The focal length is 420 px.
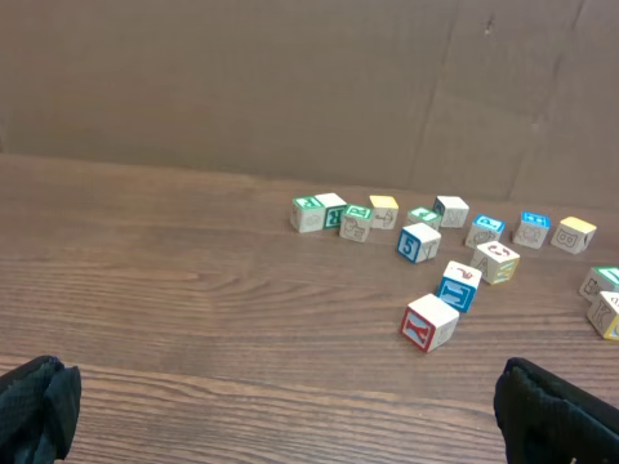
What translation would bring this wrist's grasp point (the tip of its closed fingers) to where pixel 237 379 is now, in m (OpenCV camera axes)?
(-0.042, 0.072, 0.203)

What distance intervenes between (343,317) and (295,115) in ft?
1.08

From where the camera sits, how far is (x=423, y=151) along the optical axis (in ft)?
2.01

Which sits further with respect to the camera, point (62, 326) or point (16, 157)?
point (16, 157)

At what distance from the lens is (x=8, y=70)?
58.6 centimetres

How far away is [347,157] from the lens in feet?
2.04

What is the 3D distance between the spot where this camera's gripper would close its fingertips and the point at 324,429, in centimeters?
20.3

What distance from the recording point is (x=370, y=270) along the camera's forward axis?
0.44 m

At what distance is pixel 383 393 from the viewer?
306mm

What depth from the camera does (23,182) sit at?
0.52 metres

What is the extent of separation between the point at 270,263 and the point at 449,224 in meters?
0.24

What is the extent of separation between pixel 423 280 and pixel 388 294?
50 mm

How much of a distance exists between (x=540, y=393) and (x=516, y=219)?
1.840 feet

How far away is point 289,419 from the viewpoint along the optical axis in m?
0.28

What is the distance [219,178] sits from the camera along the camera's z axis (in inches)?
23.54

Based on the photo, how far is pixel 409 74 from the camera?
561 mm

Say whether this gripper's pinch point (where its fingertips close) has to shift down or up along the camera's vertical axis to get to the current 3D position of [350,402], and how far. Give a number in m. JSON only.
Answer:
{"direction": "down", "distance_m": 0.085}

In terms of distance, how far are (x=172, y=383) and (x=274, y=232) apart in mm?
230

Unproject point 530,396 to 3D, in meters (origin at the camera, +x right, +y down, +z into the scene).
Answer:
(0.040, 0.030, 0.080)

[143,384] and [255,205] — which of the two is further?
[255,205]

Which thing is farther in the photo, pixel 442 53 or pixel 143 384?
pixel 442 53

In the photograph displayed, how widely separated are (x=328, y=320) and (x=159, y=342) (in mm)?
141

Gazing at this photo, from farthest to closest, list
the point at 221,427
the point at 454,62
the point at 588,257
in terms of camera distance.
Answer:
the point at 454,62, the point at 588,257, the point at 221,427

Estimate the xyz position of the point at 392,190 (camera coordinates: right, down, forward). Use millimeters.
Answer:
(121, -62, 632)

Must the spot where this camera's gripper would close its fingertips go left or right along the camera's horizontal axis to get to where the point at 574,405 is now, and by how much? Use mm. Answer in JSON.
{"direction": "right", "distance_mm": 53}

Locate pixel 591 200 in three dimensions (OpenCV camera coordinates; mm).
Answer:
(413, -47, 652)

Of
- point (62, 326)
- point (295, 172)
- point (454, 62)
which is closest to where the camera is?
point (62, 326)
